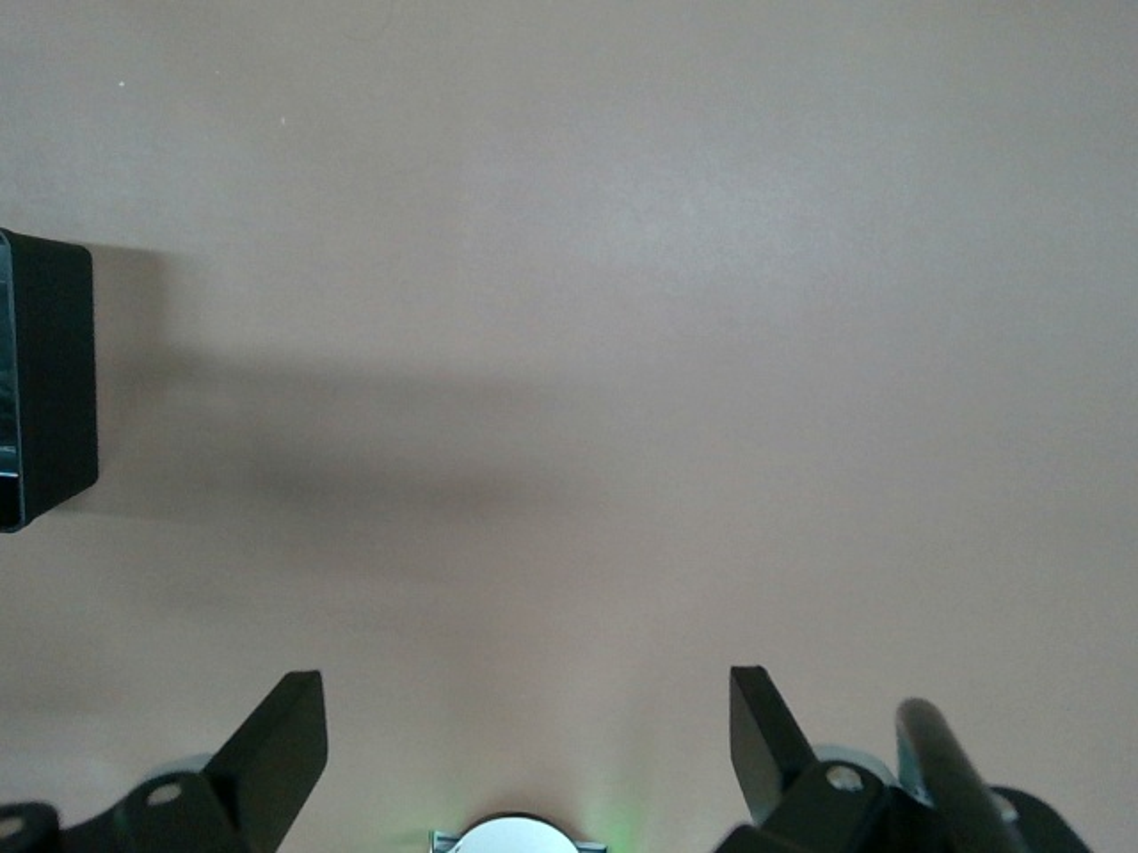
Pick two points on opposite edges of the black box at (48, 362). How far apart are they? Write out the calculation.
Physical span ≈ 22.4 cm
Edges: (48, 240), (48, 509)
Span in the image = 509 - 240 = 269 px
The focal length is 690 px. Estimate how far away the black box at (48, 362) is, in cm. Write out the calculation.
Distance from the camera = focal length * physical span / span in the image = 690 * 22.4 / 269 = 57.5 cm
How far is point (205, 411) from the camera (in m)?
0.643
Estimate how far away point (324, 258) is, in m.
0.612
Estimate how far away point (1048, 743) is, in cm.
69.8
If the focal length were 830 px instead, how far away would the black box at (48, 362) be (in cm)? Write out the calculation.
Distance from the camera = focal length * physical span / span in the image = 830 * 22.4 / 269 = 69.1 cm
